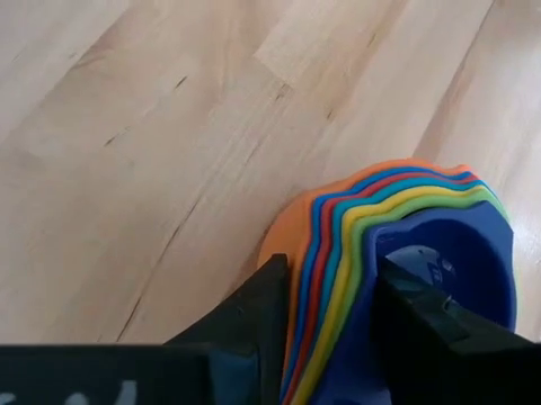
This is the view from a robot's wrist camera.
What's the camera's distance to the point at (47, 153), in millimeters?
It's about 129 mm away.

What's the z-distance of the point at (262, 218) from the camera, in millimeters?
Roughly 154 mm.

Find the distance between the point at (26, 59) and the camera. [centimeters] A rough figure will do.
It's roughly 13 cm from the lens.

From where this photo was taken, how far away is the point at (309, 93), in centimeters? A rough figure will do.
Depth: 16 cm.

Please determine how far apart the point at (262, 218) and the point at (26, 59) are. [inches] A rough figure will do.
Somewhere around 4 in.

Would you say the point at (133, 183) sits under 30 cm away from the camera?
yes

